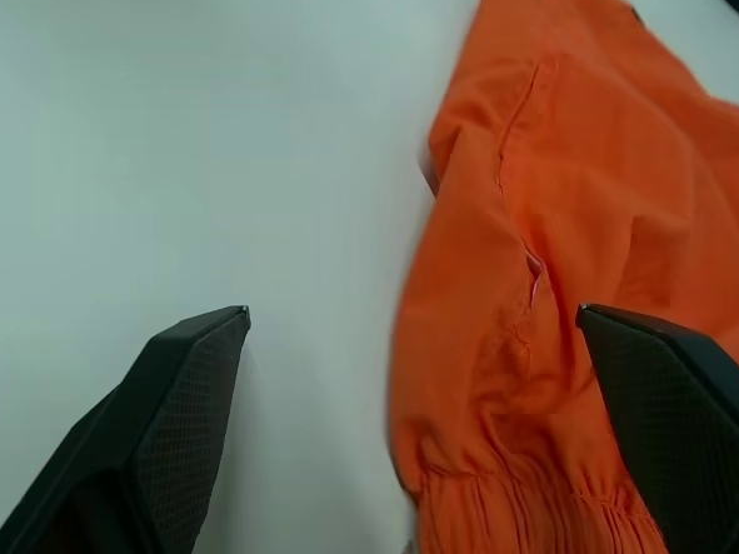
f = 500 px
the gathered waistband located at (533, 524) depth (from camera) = 4.2 in
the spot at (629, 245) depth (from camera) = 6.7 in
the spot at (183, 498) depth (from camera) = 2.7 in
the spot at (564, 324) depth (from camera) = 5.4 in
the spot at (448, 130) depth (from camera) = 6.6 in
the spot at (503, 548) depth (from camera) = 4.2 in
